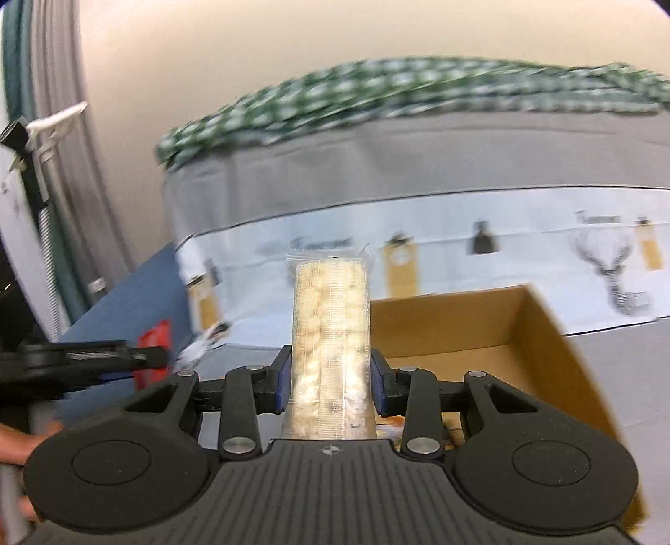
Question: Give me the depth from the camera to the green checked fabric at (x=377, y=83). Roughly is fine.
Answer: 0.55 m.

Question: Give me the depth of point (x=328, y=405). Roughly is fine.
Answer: 0.12 m.

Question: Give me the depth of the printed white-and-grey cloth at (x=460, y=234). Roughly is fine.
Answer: 0.57 m.

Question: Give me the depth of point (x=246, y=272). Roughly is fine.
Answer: 0.68 m.

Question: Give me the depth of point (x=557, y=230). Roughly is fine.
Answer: 0.51 m.

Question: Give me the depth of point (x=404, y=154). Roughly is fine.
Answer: 0.57 m.

